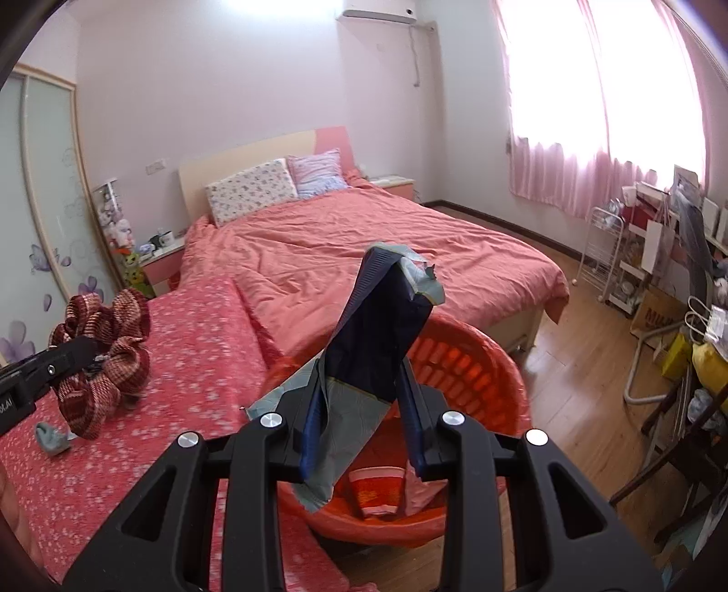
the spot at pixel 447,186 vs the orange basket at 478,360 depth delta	2548 millimeters.
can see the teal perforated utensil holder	False.
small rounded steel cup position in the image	No small rounded steel cup visible.
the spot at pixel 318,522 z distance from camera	155 millimeters.
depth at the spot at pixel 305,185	2027 millimeters.
